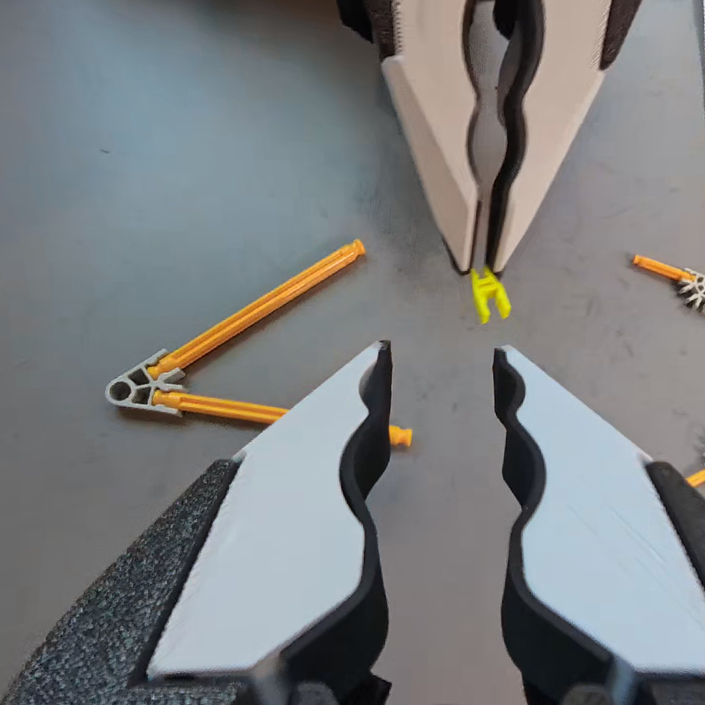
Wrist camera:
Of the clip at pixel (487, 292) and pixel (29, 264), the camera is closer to the clip at pixel (487, 292).
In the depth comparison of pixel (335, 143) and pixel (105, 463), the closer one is pixel (105, 463).
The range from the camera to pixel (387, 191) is 22.0 cm.
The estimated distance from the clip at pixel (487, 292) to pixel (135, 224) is 13.1 cm.
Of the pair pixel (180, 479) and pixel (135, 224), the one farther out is pixel (135, 224).
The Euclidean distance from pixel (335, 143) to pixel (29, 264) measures 11.9 cm.
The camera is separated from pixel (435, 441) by 18.7 cm.
